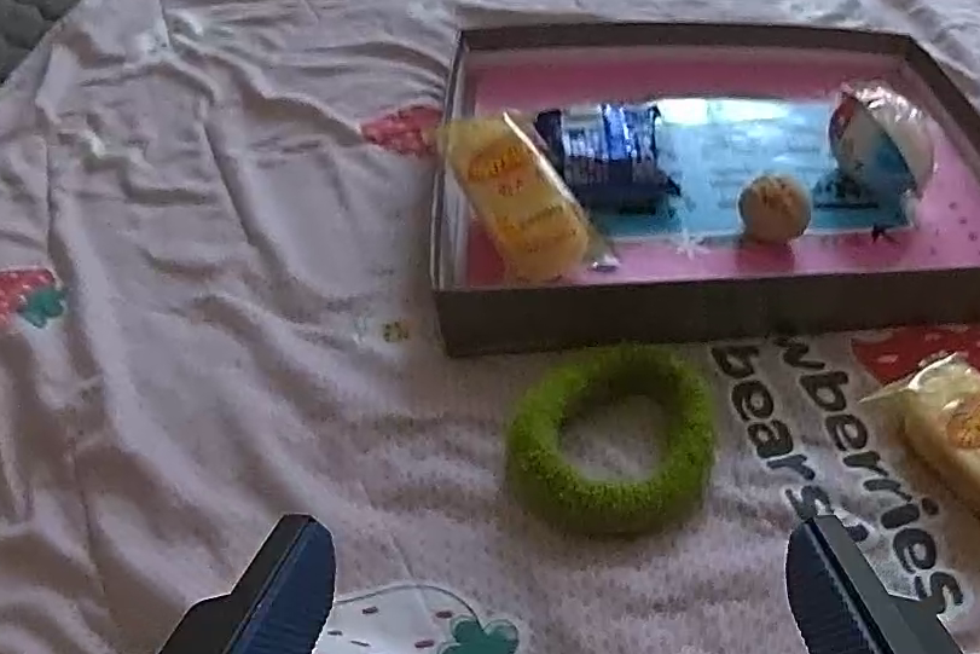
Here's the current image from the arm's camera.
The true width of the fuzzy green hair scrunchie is 7.3 centimeters.
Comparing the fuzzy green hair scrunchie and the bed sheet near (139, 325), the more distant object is the bed sheet.
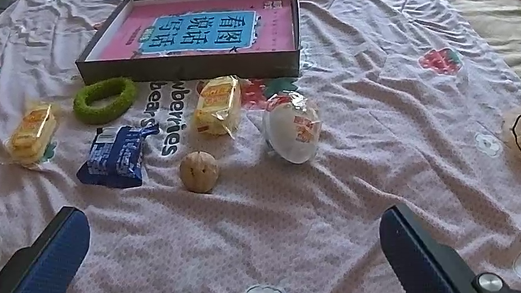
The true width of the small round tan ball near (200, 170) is 3.3 centimeters.
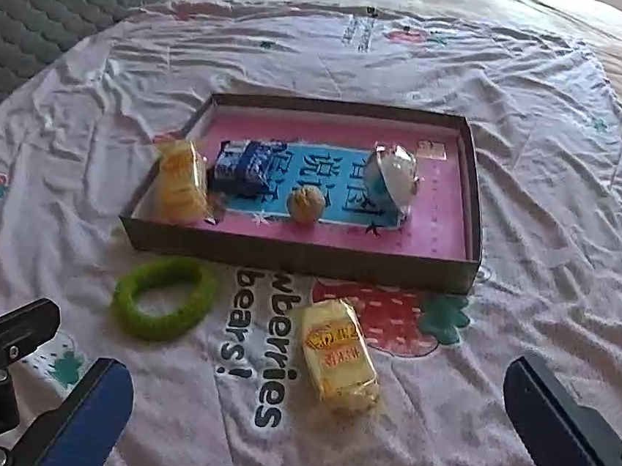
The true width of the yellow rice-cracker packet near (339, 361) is 3.8 centimeters.
